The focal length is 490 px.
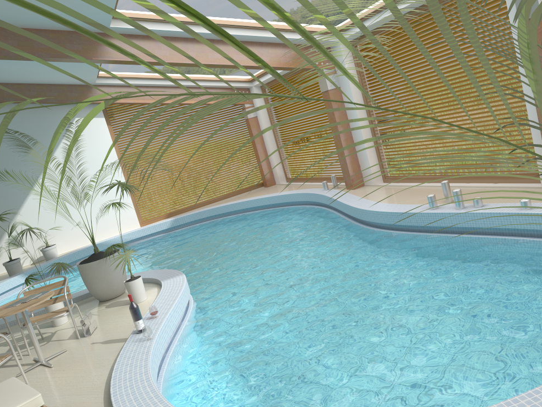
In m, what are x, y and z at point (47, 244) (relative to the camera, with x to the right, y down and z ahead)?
(-5.86, 1.07, 12.77)

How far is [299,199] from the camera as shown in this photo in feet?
39.0

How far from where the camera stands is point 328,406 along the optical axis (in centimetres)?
360

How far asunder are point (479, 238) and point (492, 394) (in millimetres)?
3302

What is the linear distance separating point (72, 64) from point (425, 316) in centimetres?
949

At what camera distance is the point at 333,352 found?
4.38 m

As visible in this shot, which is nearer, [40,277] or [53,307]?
[53,307]

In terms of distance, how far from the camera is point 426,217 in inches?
271

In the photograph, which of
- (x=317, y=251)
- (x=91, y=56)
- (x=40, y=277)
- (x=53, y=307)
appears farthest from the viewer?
(x=40, y=277)

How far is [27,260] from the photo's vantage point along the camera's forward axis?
1304cm

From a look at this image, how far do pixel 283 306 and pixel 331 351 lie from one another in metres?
1.44

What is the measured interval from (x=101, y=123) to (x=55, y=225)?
10.0 feet

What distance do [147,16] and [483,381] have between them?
24.8 feet

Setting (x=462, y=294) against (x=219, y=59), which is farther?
(x=219, y=59)

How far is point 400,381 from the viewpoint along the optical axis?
12.0ft

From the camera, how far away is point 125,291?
7.49 meters

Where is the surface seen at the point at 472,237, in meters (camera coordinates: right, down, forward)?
(2.60, 0.44, 6.33)

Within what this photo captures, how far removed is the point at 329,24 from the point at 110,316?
6.63 meters

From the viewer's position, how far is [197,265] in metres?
8.94

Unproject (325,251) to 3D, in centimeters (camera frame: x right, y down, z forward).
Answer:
(85, 74, 755)

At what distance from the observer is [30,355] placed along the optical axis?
5796mm

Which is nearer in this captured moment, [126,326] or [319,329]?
[319,329]

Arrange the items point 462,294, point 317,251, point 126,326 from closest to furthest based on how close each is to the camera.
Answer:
point 462,294, point 126,326, point 317,251
